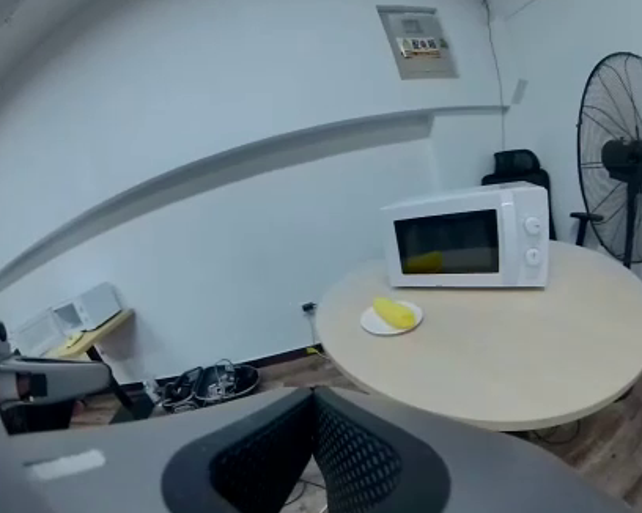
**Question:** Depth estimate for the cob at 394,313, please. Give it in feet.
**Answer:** 1.7 ft

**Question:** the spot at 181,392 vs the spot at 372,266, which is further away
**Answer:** the spot at 181,392

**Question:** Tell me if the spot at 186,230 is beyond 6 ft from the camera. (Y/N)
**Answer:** N

